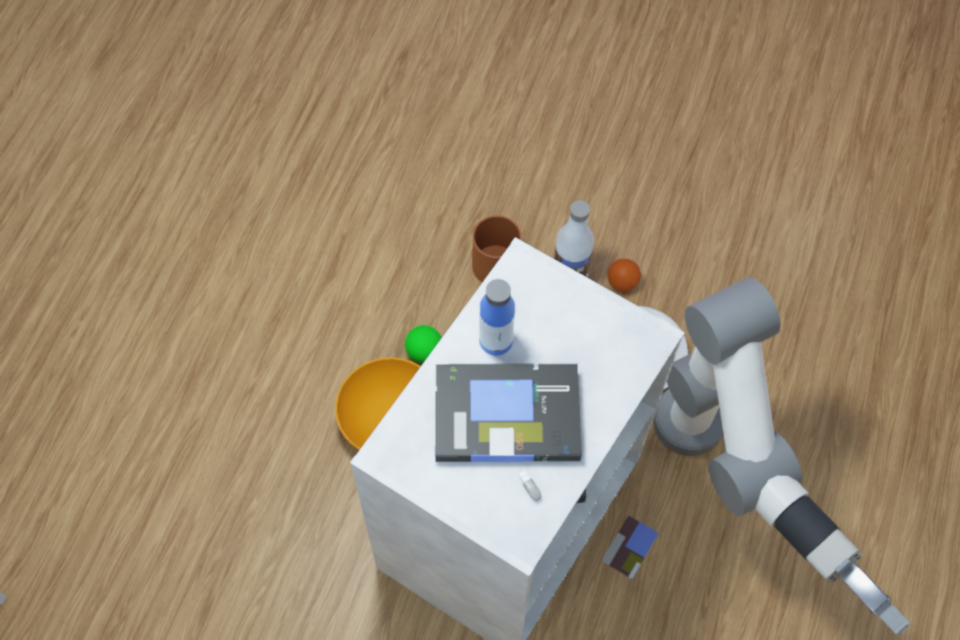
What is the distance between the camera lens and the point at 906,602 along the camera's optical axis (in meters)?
1.900

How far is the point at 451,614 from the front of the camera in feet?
6.130

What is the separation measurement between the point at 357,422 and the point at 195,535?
0.305 meters

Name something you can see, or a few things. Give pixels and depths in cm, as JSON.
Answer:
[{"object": "ball", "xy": [421, 342], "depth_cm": 201.7}, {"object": "card", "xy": [630, 547], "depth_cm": 193.3}]

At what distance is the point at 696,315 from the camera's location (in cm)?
166.7

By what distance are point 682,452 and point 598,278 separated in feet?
1.125

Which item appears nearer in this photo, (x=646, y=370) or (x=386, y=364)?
(x=646, y=370)

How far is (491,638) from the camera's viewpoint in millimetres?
1839

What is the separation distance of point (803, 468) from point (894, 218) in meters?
0.512

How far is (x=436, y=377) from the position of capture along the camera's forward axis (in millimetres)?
1520

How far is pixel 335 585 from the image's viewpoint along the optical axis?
1.903 meters

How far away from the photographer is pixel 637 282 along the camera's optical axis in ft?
6.888

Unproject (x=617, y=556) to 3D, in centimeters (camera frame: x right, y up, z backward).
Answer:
(21.2, -36.4, -192.6)

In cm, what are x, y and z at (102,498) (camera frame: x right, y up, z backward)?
(-59.2, -28.0, -196.0)

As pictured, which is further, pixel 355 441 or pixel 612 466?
pixel 355 441

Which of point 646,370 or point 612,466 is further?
point 612,466

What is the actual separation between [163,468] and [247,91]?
0.738 m

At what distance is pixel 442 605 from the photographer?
6.082 ft
